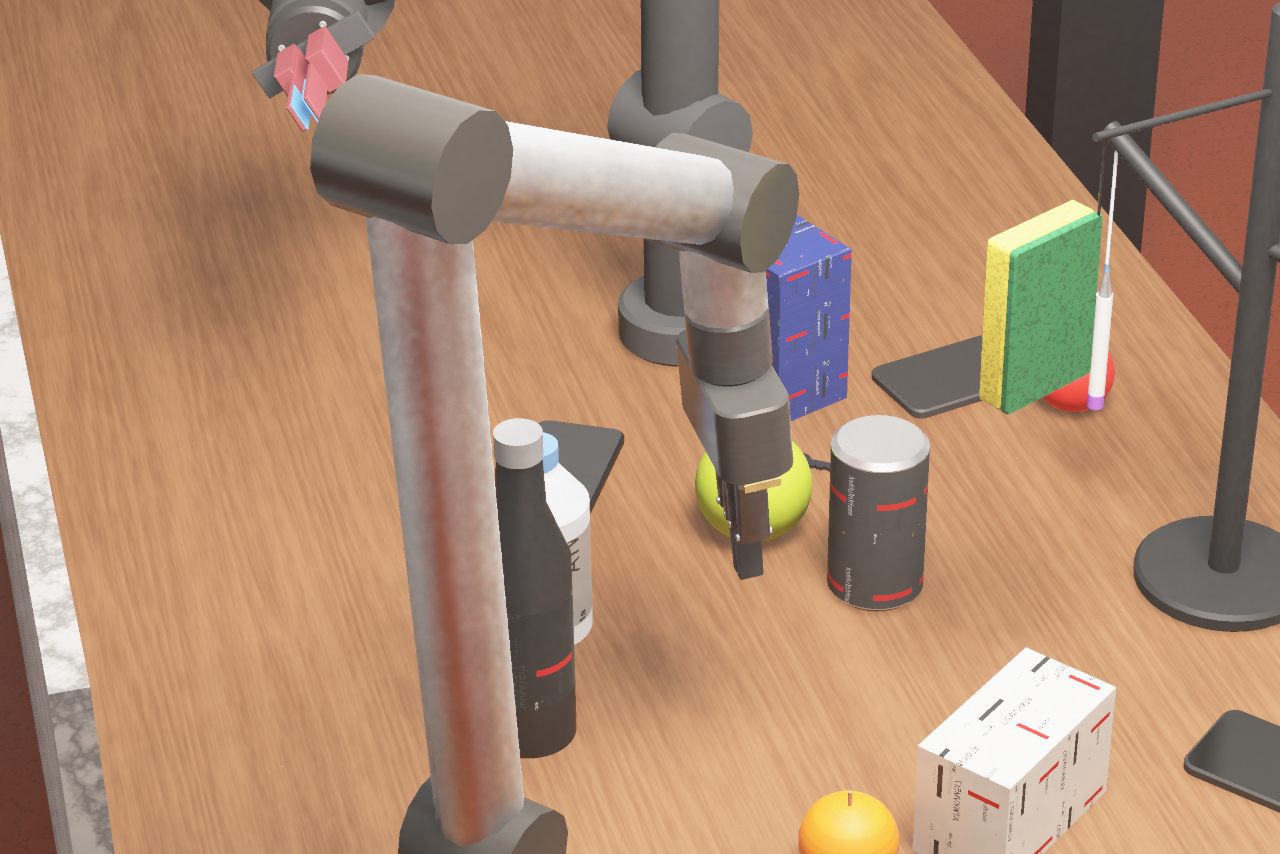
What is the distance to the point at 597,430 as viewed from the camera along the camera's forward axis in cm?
219.2

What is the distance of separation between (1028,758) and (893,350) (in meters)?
0.60

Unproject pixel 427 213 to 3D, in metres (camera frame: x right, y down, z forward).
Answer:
(-0.098, -0.098, 1.359)

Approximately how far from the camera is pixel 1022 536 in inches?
82.18

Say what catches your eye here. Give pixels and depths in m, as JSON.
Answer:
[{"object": "can", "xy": [877, 512], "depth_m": 1.967}, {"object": "box", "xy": [1014, 761], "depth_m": 1.753}]

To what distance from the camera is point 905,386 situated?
7.339 ft

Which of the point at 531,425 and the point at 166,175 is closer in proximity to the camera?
the point at 531,425

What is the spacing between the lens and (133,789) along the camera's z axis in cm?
187.2

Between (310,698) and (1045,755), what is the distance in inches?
19.48

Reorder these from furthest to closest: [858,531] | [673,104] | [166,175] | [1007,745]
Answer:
1. [166,175]
2. [673,104]
3. [858,531]
4. [1007,745]

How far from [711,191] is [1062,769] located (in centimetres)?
42.9

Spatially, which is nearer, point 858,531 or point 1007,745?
point 1007,745

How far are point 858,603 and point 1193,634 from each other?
0.23m

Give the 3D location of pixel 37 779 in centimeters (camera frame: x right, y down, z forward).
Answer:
(-64.5, 37.7, 316.6)

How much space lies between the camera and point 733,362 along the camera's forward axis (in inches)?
68.16

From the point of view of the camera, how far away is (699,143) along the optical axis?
169.0 centimetres

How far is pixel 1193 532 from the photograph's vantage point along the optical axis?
206.5 centimetres

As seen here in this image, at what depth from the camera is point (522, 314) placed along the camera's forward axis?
234.7cm
